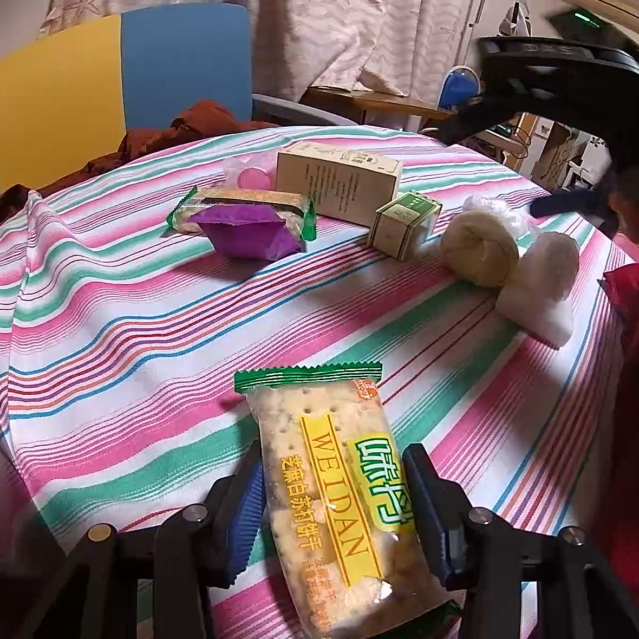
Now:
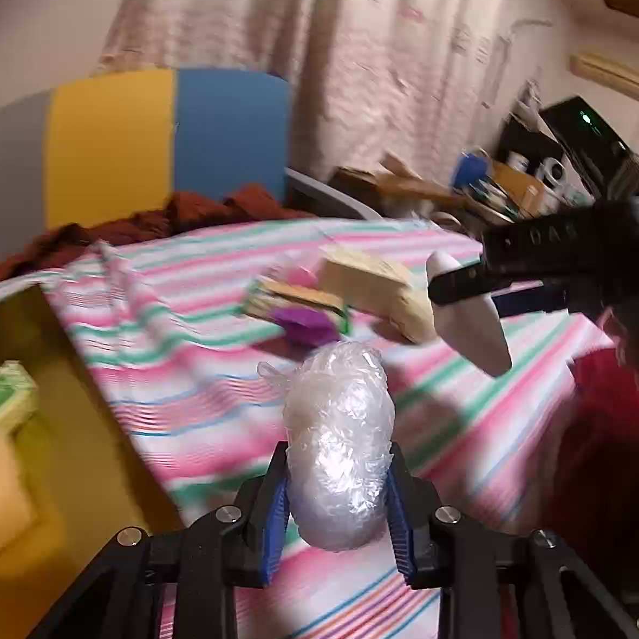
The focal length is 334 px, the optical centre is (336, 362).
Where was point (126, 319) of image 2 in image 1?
[33, 269]
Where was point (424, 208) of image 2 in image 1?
[410, 124]
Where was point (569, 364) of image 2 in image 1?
[600, 281]
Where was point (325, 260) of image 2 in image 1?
[281, 154]
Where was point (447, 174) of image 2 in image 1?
[432, 93]
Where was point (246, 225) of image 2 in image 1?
[195, 143]
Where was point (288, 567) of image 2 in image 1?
hidden
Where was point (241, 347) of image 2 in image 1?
[160, 274]
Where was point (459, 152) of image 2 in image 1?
[445, 72]
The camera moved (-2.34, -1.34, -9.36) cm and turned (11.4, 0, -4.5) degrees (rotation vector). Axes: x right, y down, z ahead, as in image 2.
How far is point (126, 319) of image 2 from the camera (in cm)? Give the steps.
Same point in image 1: (33, 269)
Lens distortion: too large to triangulate
Depth: about 27.2 cm
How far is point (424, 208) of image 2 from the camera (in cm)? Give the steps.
Same point in image 1: (410, 124)
Lens distortion: too large to triangulate
Depth: about 114.5 cm
